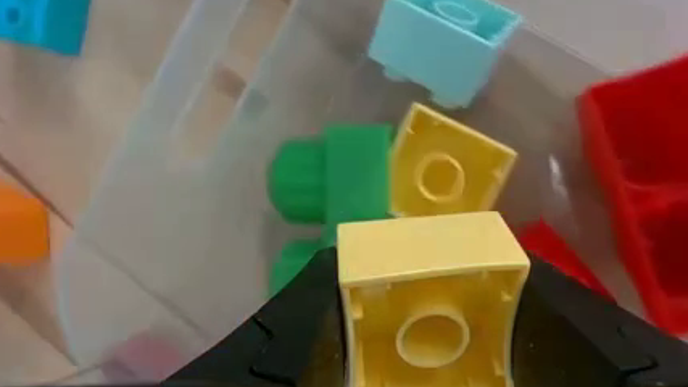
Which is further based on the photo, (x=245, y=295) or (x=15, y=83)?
(x=15, y=83)

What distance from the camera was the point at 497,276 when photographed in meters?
0.087

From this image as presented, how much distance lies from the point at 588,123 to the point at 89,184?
0.183 metres

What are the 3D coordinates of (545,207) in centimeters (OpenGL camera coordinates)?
(6.6, -0.4, -16.8)

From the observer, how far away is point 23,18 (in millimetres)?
192

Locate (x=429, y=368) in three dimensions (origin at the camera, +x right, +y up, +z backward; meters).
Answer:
(0.016, -0.032, -0.095)

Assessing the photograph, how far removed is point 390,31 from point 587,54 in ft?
0.224

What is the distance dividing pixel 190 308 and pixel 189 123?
70mm

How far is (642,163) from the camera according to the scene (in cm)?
13.0

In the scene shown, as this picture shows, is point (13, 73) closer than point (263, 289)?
No

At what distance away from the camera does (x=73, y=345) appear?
0.710 ft

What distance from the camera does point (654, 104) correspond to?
124 mm

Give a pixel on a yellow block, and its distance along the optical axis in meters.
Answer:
(431, 312), 0.088 meters

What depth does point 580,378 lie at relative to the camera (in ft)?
0.220

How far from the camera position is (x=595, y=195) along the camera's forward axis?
16.4 cm

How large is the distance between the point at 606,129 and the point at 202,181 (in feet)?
0.459

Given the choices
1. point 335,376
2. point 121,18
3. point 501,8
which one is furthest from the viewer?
point 121,18

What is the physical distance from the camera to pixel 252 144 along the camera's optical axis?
19.5 cm
